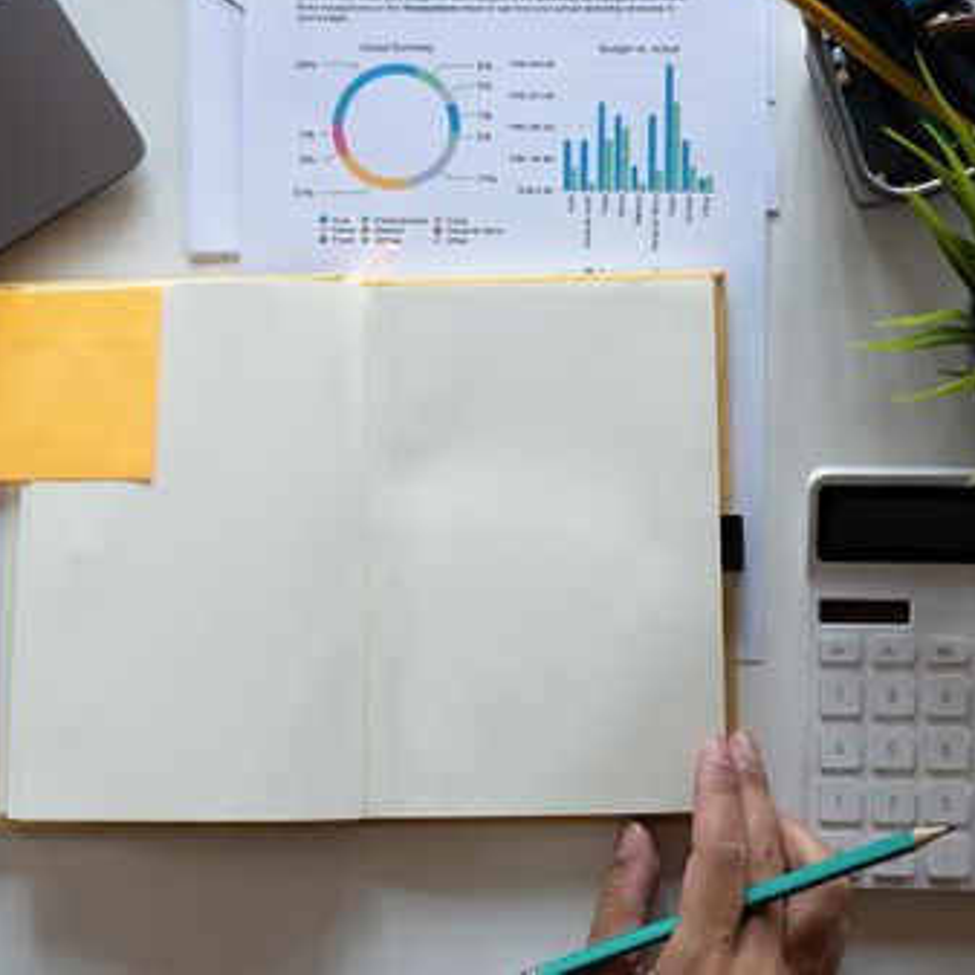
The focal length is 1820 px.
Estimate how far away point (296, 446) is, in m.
0.741
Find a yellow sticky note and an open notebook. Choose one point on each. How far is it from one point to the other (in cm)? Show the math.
Yellow sticky note: at (67, 386), depth ~ 74.8 cm
Open notebook: at (371, 559), depth ~ 74.0 cm
Difference in the image plane ~ 14.4 cm
Depth difference = 74.8 - 74.0 = 0.8 cm
Straight-line distance = sqrt(difference in the image plane**2 + depth difference**2) = sqrt(14.4**2 + 0.8**2) = 14.4 cm
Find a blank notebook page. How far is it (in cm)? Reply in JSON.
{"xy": [539, 545], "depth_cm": 73.6}
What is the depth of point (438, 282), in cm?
74.3
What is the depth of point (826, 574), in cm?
73.6
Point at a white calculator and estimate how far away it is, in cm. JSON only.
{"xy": [950, 675], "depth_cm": 72.8}
